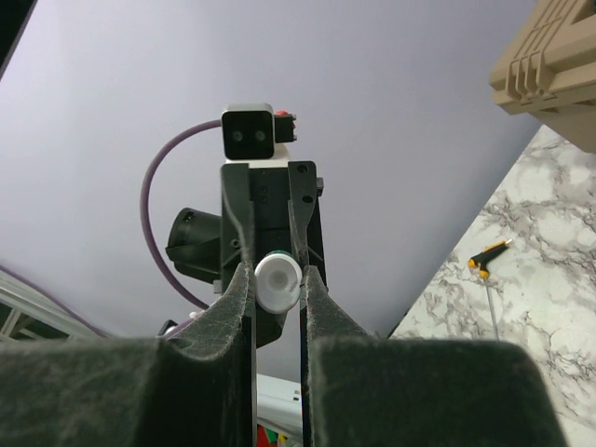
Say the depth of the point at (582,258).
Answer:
49.1 cm.
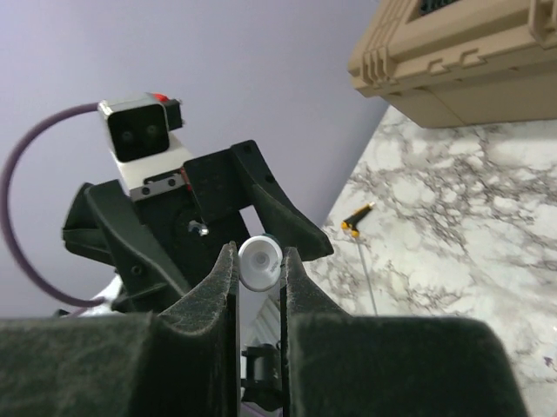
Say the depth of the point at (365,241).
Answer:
67.2 cm.
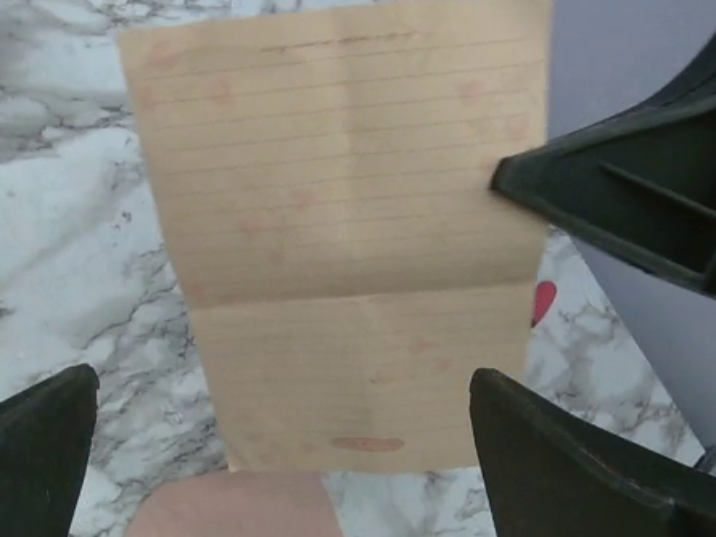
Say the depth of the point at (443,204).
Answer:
22.8 cm.
